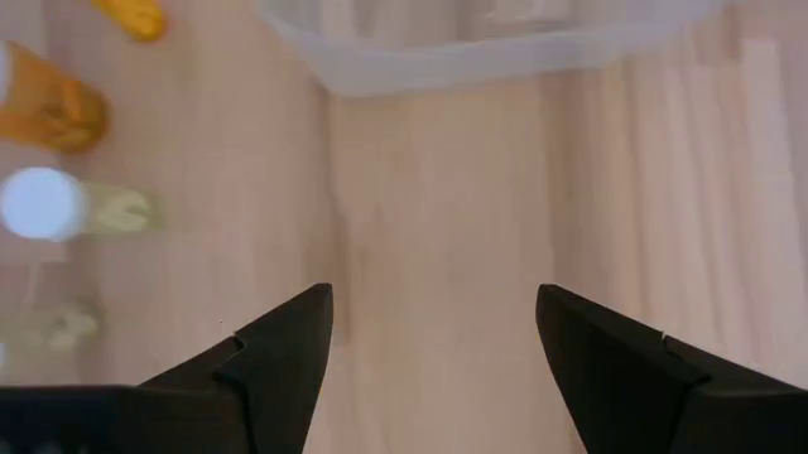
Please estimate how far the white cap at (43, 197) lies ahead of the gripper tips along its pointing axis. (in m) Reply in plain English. The white cap at (43, 197) lies ahead of the gripper tips, along the gripper axis, by 0.044 meters.
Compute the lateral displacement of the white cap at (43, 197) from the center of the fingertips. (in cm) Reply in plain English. The left/right displacement of the white cap at (43, 197) relative to the tool tip is 13.9 centimeters to the left.
